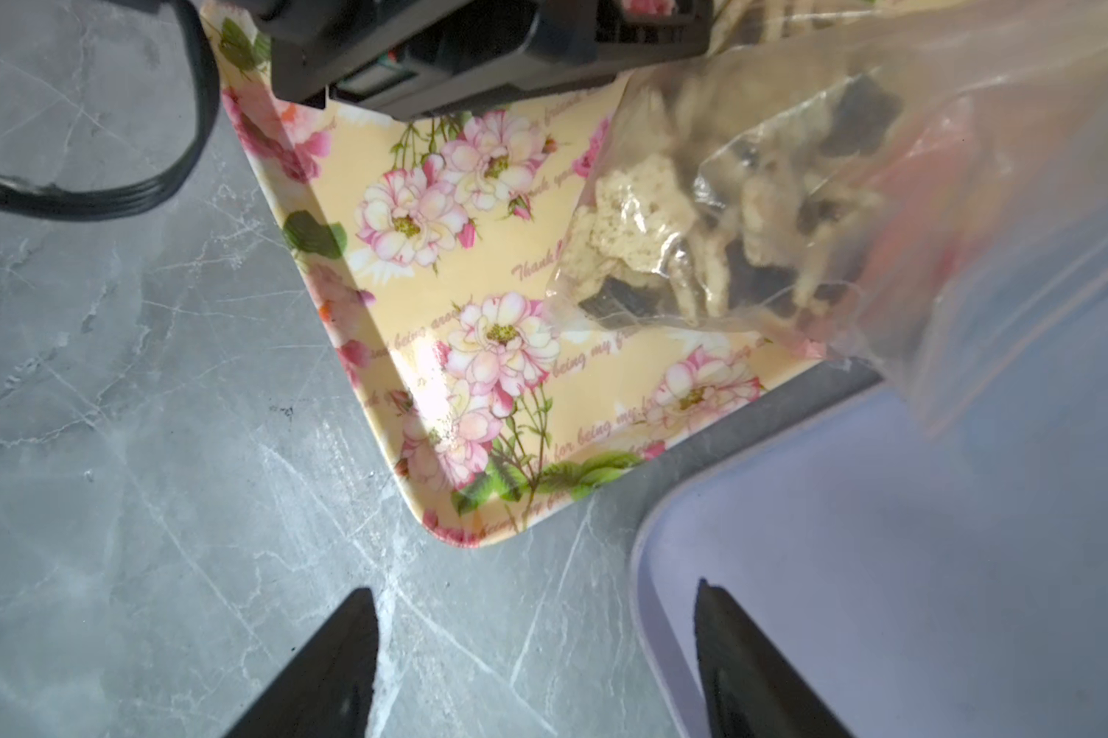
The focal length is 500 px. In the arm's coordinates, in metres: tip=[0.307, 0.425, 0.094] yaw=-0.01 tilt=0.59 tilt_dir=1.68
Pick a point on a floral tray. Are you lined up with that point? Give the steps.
Floral tray: at (423, 216)
Spot straight below the gripper: (557, 519)
Gap right in the picture ~ -0.049 m
Gap up in the picture ~ 0.099 m
Picture right, in the arm's axes = (cos(yaw), sin(yaw)) = (cos(-0.01), sin(-0.01)) = (1.000, -0.010)
Picture up, in the arm's axes = (-sin(yaw), cos(yaw)) = (0.010, 1.000)
Move = gap right * picture right + gap up * picture up = -0.049 * (1.000, -0.010) + 0.099 * (0.010, 1.000) = (-0.048, 0.099) m
Target = tip + move = (0.307, 0.425) + (-0.048, 0.099) = (0.259, 0.524) m
Length of the move = sqrt((-0.048)**2 + 0.099**2) = 0.110 m
Lined up (within 0.02 m)? 0.110 >= 0.02, so no
